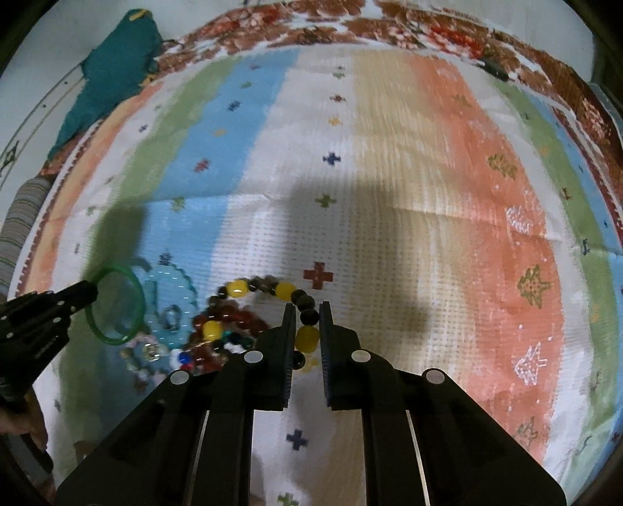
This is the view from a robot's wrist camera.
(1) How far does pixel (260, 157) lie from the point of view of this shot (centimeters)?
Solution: around 21.8 centimeters
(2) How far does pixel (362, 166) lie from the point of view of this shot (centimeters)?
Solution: around 19.8 centimeters
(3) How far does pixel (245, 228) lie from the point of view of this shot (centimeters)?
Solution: around 18.5 centimeters
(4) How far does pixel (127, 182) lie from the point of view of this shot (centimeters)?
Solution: around 24.3 centimeters
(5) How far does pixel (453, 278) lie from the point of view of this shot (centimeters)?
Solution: around 15.1 centimeters
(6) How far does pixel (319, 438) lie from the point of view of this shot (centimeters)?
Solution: around 12.0 centimeters
